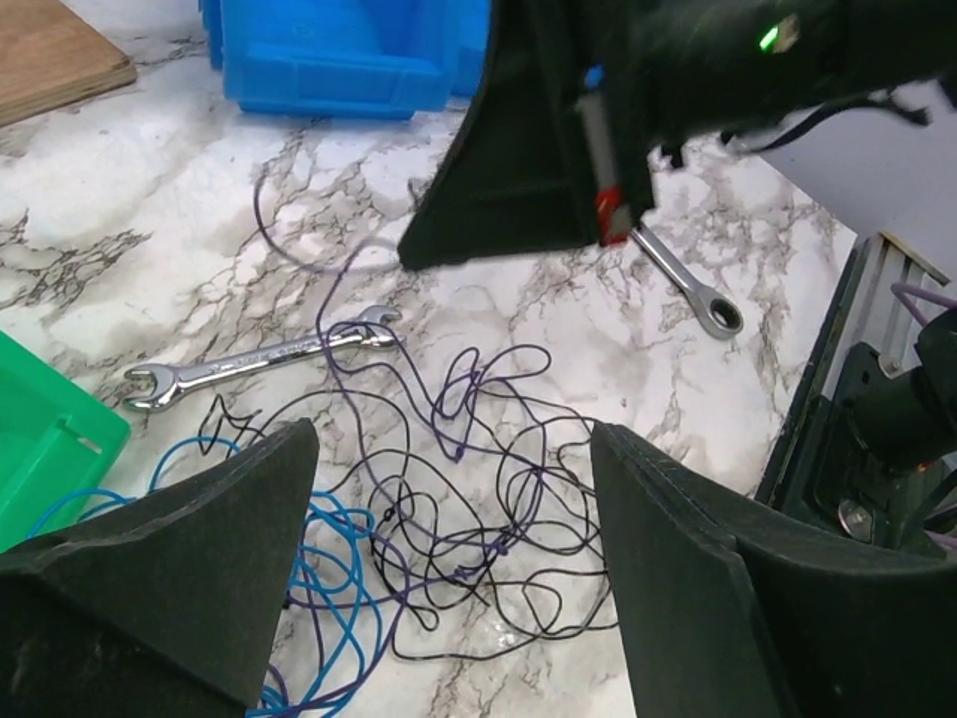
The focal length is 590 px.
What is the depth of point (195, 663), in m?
0.085
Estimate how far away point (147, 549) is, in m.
0.072
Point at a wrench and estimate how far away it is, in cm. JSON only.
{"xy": [719, 314], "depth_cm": 46.8}
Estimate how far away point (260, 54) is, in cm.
34.7
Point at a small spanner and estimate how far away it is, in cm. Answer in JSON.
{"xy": [174, 382], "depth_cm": 28.4}
